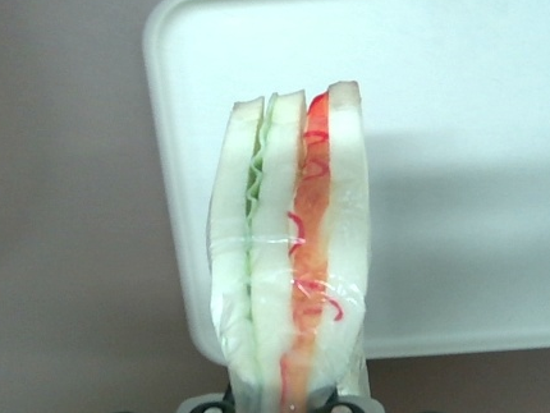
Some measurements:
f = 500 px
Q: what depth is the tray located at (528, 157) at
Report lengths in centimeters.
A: Approximately 32.5cm
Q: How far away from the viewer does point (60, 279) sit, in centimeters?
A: Approximately 38.8cm
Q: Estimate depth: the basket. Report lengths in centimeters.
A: Not in frame
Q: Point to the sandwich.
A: (292, 287)
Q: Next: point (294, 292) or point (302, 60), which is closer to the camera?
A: Point (294, 292)
